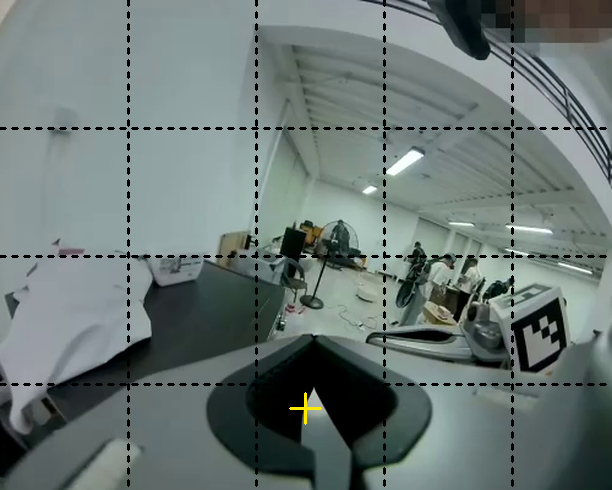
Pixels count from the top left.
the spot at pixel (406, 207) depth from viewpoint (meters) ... 4.6
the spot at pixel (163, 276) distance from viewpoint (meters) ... 0.4
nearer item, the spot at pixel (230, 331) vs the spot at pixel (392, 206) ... spot at pixel (230, 331)
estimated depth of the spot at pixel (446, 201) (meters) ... 4.0
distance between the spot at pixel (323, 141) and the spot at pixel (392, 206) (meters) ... 2.6
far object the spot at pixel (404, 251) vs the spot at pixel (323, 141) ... spot at pixel (404, 251)
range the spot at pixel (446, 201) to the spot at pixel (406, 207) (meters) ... 1.0
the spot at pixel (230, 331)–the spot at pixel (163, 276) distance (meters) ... 0.2
